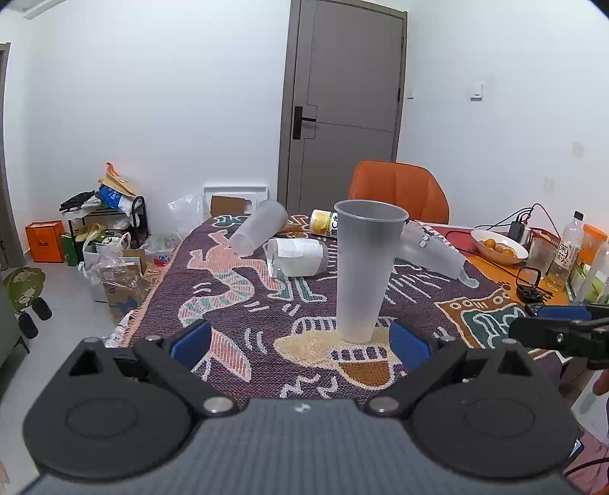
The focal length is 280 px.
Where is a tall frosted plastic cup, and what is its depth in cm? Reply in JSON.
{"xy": [371, 227], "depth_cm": 27.6}
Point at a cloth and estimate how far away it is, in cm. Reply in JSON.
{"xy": [276, 344], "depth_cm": 34.1}
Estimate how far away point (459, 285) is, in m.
0.501
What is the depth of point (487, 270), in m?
0.586
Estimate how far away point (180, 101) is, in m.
1.518
